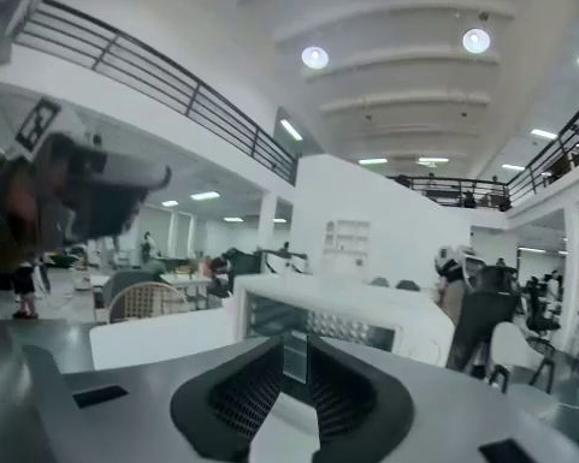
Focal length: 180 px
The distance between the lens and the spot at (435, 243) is 2937 millimeters.
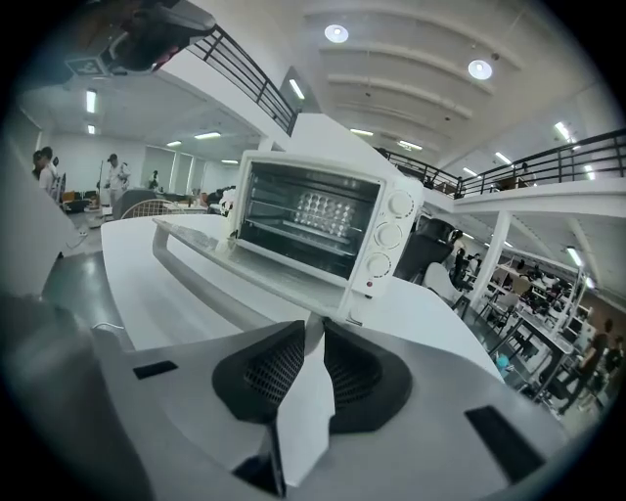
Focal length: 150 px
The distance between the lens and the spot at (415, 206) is 239 millimeters.
